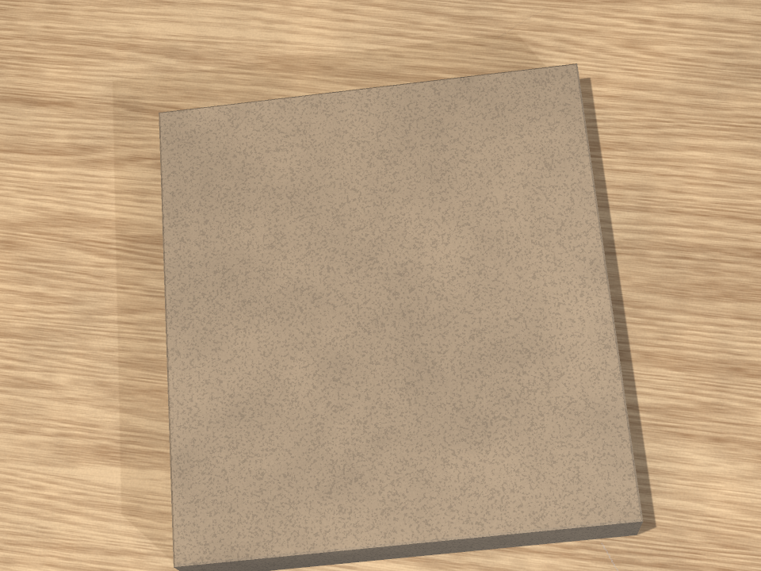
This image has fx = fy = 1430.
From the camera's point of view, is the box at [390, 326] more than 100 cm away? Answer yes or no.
no
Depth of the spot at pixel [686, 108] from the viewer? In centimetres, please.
61.0
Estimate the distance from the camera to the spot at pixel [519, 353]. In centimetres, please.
54.8
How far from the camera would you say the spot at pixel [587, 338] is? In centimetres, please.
54.8
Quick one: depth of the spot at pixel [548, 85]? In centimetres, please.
58.5
